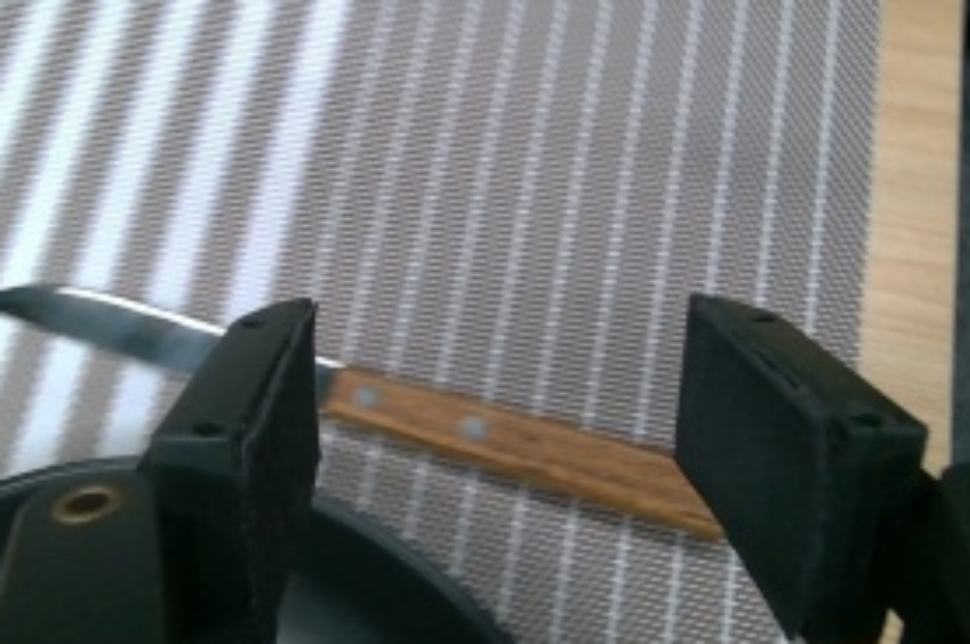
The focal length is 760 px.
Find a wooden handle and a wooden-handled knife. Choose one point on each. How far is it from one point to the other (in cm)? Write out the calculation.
Wooden handle: pixel (537, 449), depth ≈ 18.4 cm
Wooden-handled knife: pixel (621, 474), depth ≈ 18.1 cm
Difference in the image plane ≈ 2.0 cm
Depth difference = 18.4 − 18.1 = 0.3 cm
Straight-line distance = √(difference in the image plane² + depth difference²) = √(2.0² + 0.3²) = 2.0 cm
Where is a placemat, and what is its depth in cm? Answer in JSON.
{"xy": [197, 113], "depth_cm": 22.3}
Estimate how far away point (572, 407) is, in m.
0.191
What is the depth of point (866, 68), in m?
0.210
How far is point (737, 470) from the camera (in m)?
0.085
